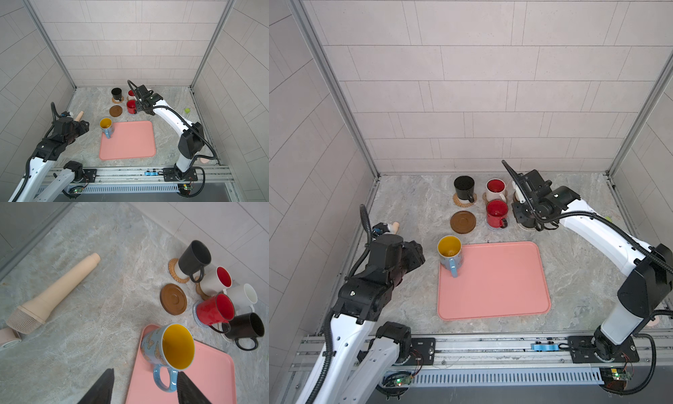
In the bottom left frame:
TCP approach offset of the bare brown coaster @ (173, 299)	32 centimetres
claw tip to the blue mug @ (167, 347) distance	24 centimetres
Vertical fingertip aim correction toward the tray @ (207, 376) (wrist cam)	down
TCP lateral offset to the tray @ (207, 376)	right: 21 centimetres
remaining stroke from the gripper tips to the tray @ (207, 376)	18 centimetres
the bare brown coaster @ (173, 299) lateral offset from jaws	right: 11 centimetres
